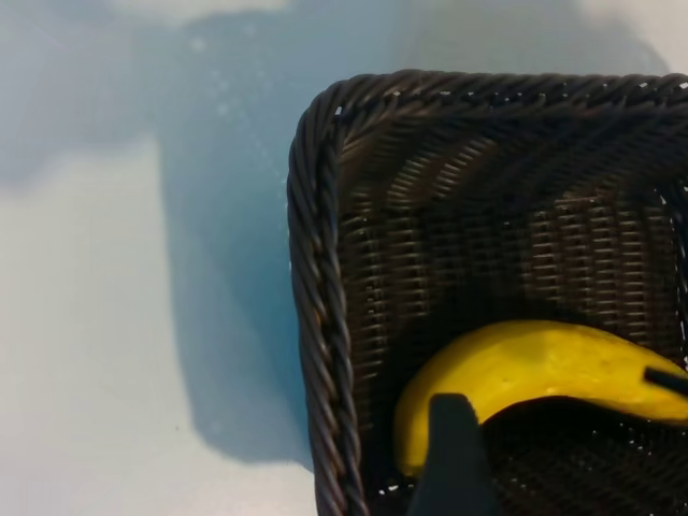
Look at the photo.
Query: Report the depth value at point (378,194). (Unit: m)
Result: 0.202
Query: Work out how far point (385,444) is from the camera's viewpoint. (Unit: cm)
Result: 21.1
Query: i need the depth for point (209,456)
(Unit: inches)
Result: 7.8
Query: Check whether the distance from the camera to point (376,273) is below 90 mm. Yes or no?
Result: no
